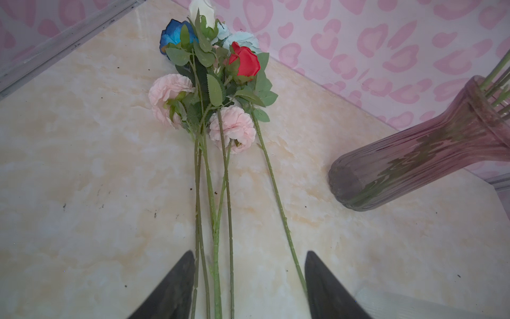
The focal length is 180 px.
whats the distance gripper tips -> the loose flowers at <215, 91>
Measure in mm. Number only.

227

